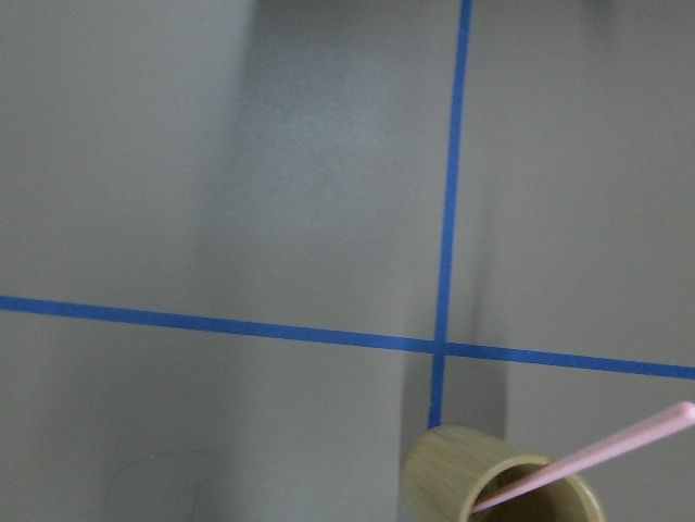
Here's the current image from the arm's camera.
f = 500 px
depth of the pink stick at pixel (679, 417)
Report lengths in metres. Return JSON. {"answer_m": 0.198}
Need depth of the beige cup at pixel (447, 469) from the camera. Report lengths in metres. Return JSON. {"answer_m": 0.292}
